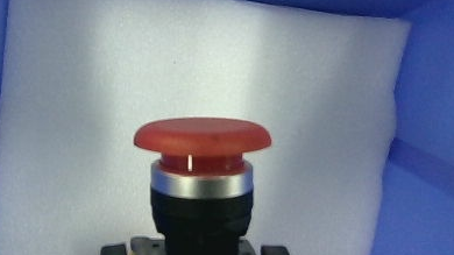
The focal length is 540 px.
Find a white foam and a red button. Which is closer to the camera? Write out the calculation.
White foam: at (103, 58), depth ≈ 22.6 cm
Red button: at (196, 146), depth ≈ 15.1 cm
Comparison: 15.1 < 22.6
Answer: red button
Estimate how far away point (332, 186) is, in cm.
24.4
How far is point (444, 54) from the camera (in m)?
0.212
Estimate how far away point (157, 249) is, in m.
0.159
